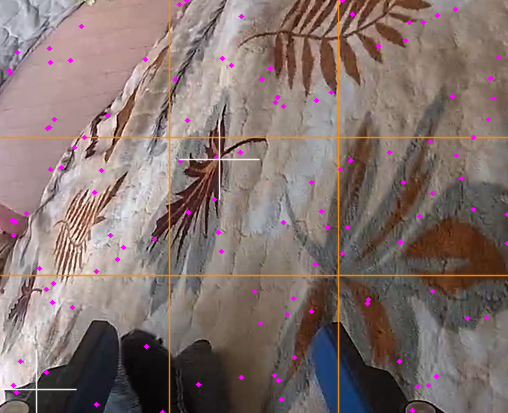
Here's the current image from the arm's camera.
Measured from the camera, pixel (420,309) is 0.157 metres away.
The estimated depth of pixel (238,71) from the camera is 0.341 metres.
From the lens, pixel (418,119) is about 0.199 metres away.
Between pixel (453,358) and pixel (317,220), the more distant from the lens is pixel (317,220).
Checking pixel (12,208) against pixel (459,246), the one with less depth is pixel (459,246).
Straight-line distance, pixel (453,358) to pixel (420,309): 0.026 metres.
